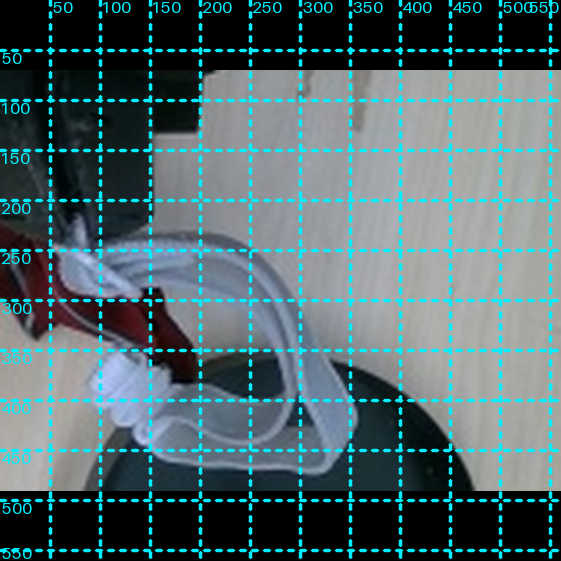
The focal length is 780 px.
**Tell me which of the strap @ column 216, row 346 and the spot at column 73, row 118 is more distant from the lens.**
the strap @ column 216, row 346

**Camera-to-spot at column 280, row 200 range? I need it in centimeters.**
Around 32.1 centimeters.

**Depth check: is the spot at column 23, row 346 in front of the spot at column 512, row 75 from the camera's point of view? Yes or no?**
yes

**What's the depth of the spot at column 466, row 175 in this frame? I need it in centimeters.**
Roughly 35.0 centimeters from the viewpoint.

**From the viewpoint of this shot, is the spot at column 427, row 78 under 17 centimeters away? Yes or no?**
no

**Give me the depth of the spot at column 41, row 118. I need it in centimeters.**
Close to 8.2 centimeters.

